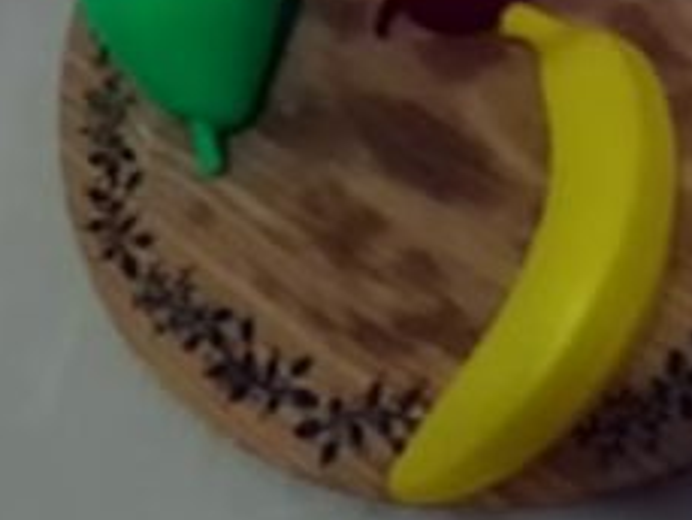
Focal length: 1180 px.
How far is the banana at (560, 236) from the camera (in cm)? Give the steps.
Actual size ≈ 12.3 cm
Endpoints: (498, 483), (613, 31)
Apparent size = √((613 − 498)² + (483 − 31)²) = 466 px
Depth = focal length × actual size ÷ apparent size = 1180 × 12.3 ÷ 466 = 31.1 cm
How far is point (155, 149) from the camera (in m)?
0.37
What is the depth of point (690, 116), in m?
0.32
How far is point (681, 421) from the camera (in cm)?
30.0
